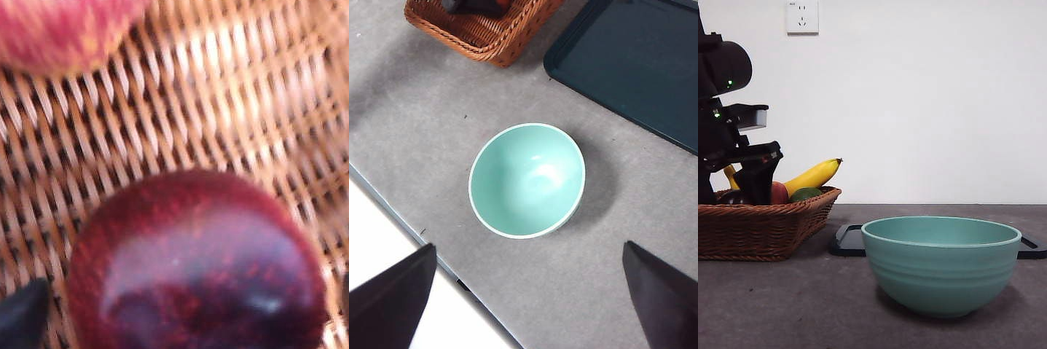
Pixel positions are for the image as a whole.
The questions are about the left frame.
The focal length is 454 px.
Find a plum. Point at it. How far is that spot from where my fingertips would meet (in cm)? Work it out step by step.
Where the fingertips would meet: pixel (200, 287), depth ≈ 12.3 cm
Plum: pixel (198, 293), depth ≈ 9.2 cm
Ahead = object depth − fingertip depth = 9.2 − 12.3 = -3.1 cm
Right of the fingertips ≈ -0.1 cm
Down from the fingertips ≈ -0.6 cm
Distance = √(ahead² + right² + down²) = √((-3.1)² + (-0.1)² + (-0.6)²) = 3.2 cm
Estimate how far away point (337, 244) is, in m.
0.158
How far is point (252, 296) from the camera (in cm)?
9.4
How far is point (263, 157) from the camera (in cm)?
15.6
